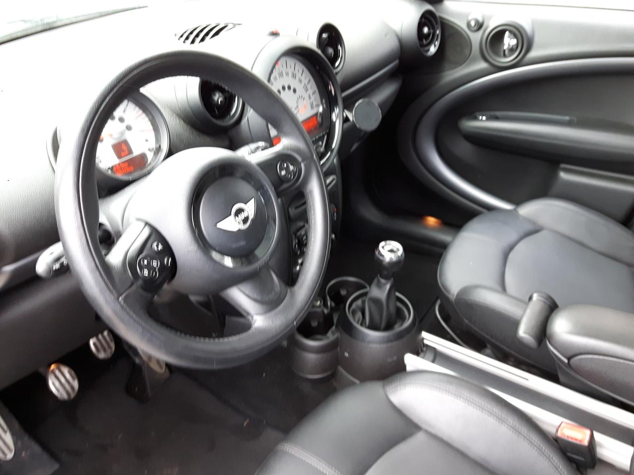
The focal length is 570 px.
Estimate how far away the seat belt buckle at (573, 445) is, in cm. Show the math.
Edge pixels: (578, 424), (578, 467)
Physical span ≈ 6.7 cm
Span in pixels = 467 - 424 = 43 px
Distance = focal length · physical span / span in pixels = 570 · 6.7 / 43 = 88.8 cm
